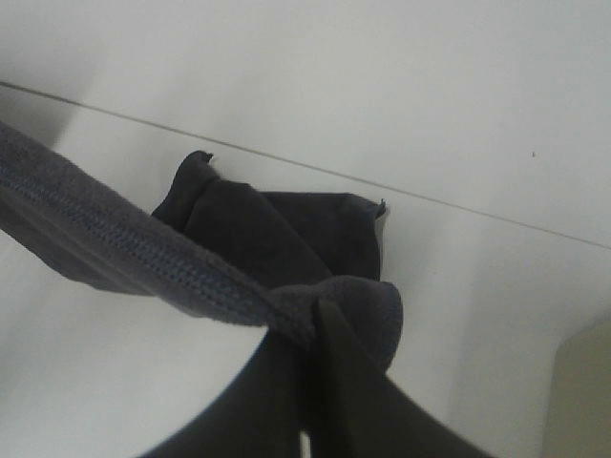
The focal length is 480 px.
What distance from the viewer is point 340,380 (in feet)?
0.267

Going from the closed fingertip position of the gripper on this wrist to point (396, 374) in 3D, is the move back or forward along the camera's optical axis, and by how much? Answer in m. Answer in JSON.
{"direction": "forward", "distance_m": 0.360}

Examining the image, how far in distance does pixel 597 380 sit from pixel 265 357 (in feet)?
1.310

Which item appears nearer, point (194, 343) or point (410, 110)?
point (194, 343)

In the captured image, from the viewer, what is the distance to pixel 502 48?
63.4 cm

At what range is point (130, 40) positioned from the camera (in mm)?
650

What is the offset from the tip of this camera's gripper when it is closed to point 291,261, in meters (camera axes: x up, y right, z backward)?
(-0.023, -0.016, -0.400)

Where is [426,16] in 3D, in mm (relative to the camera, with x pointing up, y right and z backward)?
(268, 164, -657)

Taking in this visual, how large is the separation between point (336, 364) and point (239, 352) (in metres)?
0.427

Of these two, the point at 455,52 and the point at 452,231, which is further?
the point at 455,52

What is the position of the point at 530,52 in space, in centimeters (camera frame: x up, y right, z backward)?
(20.9, 29.3, -63.0)

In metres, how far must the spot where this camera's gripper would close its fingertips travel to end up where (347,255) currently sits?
0.406

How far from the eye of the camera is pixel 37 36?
0.654 metres

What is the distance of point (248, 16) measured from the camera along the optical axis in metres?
0.663

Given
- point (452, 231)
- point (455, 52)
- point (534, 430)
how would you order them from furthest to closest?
point (455, 52) > point (452, 231) > point (534, 430)

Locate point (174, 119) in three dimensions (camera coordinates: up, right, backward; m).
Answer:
(0.117, -0.165, -0.602)

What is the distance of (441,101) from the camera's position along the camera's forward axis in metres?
0.605

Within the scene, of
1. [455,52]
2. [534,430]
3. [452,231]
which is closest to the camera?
[534,430]

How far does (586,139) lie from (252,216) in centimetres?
41.0

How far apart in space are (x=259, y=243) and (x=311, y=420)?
1.398 feet

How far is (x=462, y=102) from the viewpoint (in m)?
0.604

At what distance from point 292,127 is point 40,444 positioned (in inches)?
16.83

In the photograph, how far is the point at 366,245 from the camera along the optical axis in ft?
1.730

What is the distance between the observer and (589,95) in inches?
23.74

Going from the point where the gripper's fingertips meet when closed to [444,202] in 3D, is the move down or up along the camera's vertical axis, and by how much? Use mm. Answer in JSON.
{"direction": "up", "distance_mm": 43}

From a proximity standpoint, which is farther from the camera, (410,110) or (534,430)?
(410,110)

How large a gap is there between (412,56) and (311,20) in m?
0.148
